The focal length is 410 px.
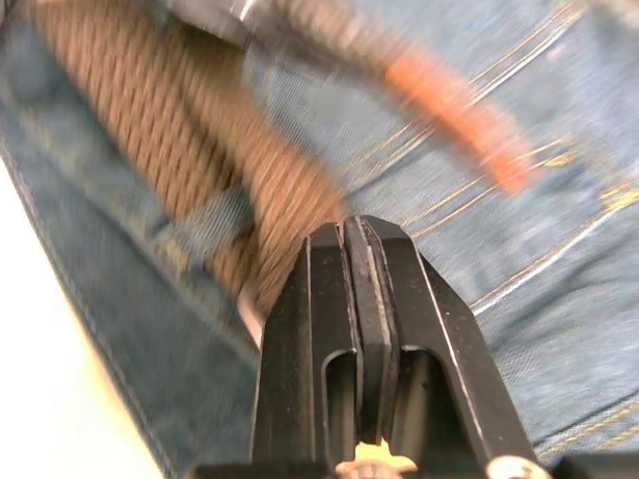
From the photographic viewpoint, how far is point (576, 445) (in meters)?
0.137

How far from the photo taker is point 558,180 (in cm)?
17.3

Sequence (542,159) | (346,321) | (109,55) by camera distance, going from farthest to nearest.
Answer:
(542,159) → (109,55) → (346,321)

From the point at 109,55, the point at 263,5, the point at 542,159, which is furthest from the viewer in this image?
the point at 542,159

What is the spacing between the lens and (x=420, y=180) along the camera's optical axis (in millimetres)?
163

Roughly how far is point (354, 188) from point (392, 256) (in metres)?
0.087

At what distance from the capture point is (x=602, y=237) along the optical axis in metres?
0.164

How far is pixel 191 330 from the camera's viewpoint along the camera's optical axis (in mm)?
137

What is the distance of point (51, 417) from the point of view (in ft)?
0.413

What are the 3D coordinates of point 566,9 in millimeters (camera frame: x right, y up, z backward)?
(137, 127, -218)

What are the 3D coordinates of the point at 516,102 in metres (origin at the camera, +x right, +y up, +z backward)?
(0.094, 0.065, -0.189)

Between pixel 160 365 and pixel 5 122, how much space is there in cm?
11.0

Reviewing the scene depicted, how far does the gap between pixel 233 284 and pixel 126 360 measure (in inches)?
1.73

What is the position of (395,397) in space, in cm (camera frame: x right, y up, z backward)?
(1.2, -2.5, -6.4)

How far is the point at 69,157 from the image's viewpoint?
0.493 ft

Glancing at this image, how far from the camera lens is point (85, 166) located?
15.0 centimetres

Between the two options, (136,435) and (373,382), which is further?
(136,435)

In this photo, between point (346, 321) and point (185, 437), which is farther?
point (185, 437)

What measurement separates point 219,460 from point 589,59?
9.87 inches

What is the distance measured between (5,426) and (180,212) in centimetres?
8.4

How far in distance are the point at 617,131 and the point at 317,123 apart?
0.146 m

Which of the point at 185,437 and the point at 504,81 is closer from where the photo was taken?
the point at 185,437

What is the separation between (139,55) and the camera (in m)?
0.127
